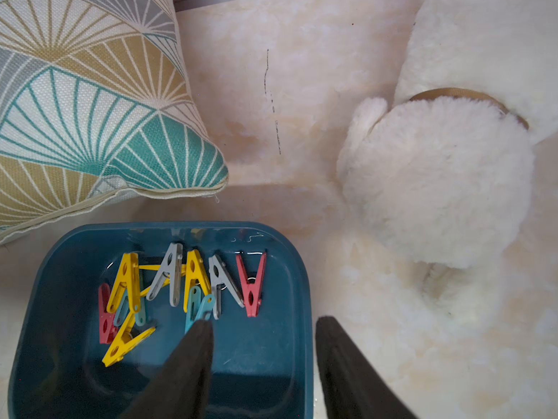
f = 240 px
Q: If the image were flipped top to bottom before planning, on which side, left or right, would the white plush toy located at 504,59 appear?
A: Right
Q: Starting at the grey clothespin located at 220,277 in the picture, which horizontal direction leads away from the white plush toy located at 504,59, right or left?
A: Left
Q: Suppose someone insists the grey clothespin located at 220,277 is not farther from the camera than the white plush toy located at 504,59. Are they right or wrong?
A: Wrong
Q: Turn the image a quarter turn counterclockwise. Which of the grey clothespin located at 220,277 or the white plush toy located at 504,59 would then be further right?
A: The grey clothespin
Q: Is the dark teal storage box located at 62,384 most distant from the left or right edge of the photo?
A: Right
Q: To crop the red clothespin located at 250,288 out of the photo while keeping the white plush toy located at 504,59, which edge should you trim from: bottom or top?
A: Bottom
